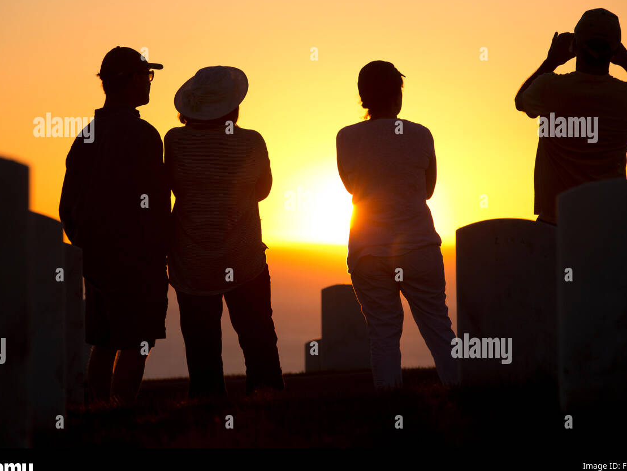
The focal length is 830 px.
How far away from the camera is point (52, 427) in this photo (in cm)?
535

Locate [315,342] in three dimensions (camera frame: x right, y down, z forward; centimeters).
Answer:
(3, 192, 1510)

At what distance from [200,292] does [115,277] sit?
619 millimetres

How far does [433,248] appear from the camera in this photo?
19.9 ft

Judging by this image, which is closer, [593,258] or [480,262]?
[593,258]

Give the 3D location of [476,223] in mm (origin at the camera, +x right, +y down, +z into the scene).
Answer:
(1331, -99, 6798)

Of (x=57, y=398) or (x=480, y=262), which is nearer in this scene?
(x=57, y=398)

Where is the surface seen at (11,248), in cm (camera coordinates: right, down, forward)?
(-144, 6, 398)

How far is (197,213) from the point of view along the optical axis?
601cm

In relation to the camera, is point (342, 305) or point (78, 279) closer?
point (78, 279)

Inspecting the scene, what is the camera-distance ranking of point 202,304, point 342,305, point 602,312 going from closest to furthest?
1. point 602,312
2. point 202,304
3. point 342,305

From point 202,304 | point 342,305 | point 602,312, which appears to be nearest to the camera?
point 602,312

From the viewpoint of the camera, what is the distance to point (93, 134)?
5844 mm

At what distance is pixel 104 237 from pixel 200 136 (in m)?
1.00

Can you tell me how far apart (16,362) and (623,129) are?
445cm

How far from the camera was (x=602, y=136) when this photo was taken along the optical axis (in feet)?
19.8

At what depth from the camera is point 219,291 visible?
6.06m

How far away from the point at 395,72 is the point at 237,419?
281cm

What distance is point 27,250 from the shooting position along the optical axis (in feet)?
13.2

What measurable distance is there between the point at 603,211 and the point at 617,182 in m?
0.20

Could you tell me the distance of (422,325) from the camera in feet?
20.2

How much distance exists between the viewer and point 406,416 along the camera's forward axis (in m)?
4.88

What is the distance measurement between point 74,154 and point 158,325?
1341 mm
